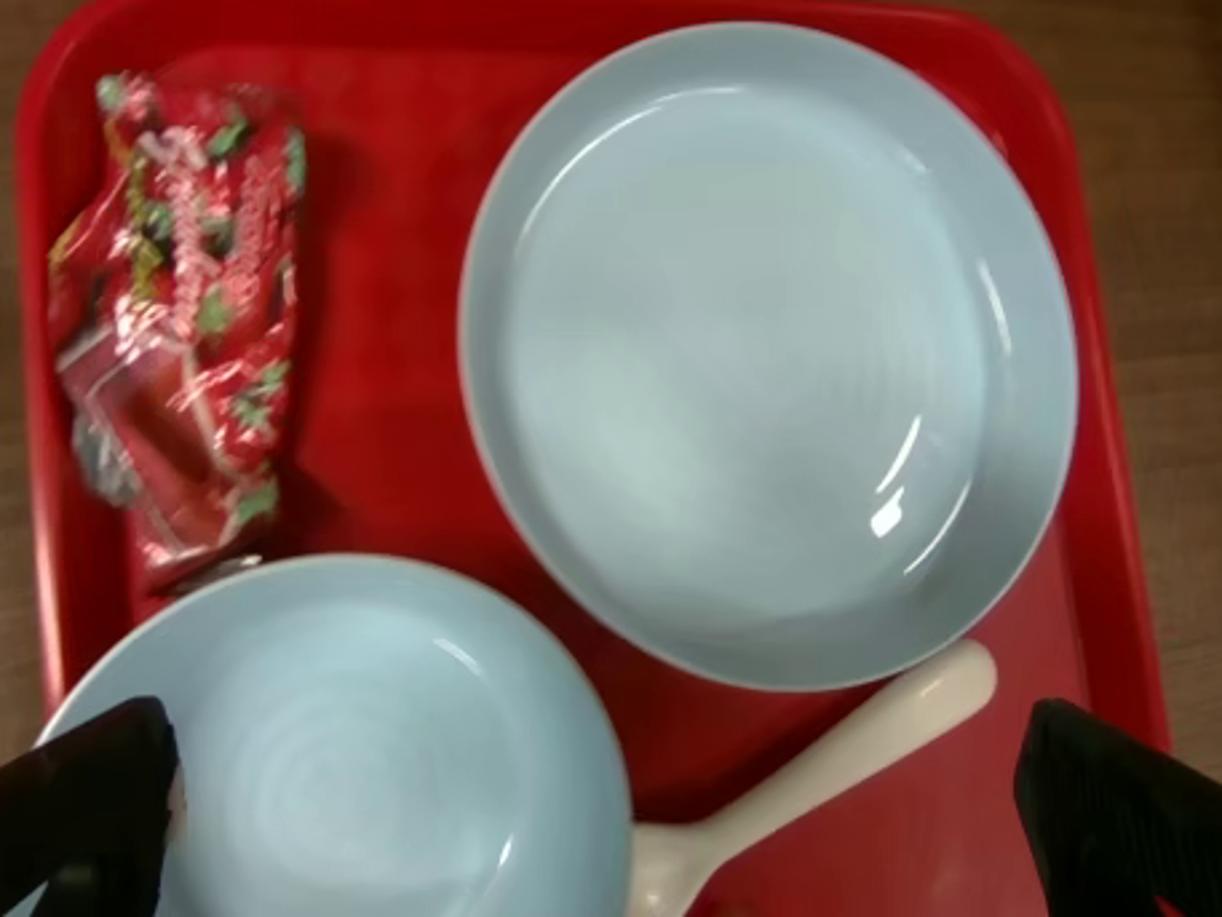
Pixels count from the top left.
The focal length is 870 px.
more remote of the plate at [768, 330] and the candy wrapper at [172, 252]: the plate
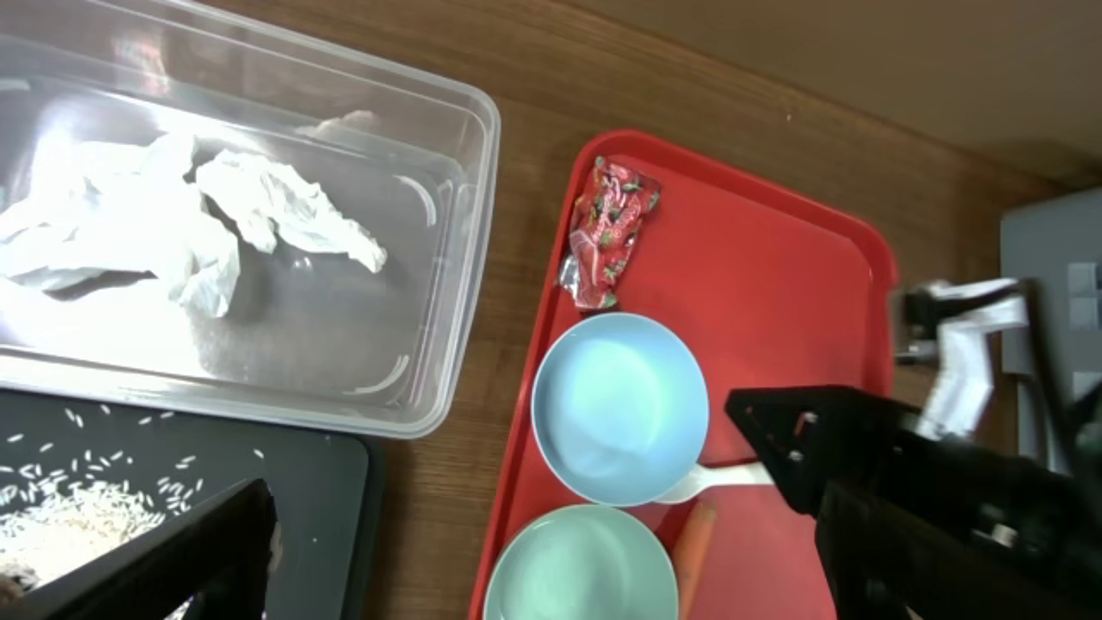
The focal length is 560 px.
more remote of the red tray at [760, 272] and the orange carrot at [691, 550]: the red tray
